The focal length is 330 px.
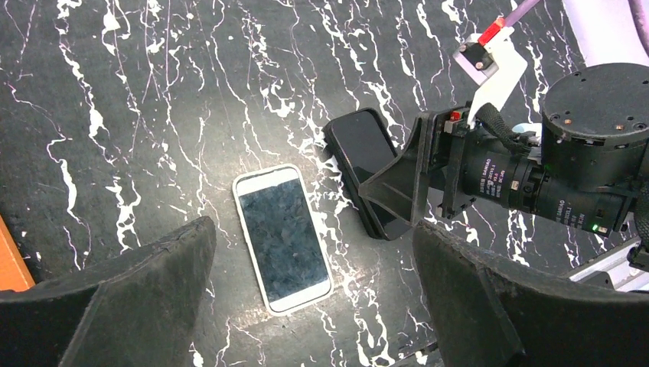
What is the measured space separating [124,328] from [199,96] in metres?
0.318

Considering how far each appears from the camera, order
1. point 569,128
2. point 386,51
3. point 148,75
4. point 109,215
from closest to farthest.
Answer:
point 569,128
point 109,215
point 148,75
point 386,51

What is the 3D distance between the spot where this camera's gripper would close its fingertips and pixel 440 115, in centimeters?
16.4

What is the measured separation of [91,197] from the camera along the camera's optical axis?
0.314 m

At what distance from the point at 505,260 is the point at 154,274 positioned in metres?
0.102

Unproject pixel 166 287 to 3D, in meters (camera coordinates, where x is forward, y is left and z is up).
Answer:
(0.102, 0.047, -0.031)

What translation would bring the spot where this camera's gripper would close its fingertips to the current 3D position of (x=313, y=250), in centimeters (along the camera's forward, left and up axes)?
(20.8, 0.3, -5.1)

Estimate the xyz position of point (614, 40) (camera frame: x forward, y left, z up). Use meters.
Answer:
(0.537, -0.486, 0.240)

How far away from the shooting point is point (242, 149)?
36.3 cm

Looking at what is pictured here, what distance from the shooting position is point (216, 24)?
37.5cm

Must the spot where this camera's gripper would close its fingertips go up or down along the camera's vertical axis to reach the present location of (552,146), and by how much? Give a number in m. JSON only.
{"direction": "up", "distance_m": 0.043}

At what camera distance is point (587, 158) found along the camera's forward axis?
0.189 metres

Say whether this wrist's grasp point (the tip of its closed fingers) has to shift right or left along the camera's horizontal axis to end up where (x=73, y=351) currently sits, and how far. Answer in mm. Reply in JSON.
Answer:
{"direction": "left", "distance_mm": 46}

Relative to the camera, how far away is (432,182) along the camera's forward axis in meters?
0.307

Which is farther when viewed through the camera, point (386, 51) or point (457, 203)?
point (386, 51)

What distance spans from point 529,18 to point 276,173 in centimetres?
49.1

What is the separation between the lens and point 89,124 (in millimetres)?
323

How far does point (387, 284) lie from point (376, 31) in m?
0.323

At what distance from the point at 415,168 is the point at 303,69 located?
7.64 inches

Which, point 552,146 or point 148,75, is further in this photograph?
point 148,75

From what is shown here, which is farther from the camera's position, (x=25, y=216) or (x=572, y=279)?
(x=572, y=279)

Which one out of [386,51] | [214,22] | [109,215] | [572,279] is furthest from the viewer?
[572,279]

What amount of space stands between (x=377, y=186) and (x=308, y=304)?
143 mm

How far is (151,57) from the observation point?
0.349 m

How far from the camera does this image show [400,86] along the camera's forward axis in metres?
0.434

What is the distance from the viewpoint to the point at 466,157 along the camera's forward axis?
274 millimetres

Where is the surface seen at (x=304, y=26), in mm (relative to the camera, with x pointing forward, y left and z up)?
(407, 17, 198)
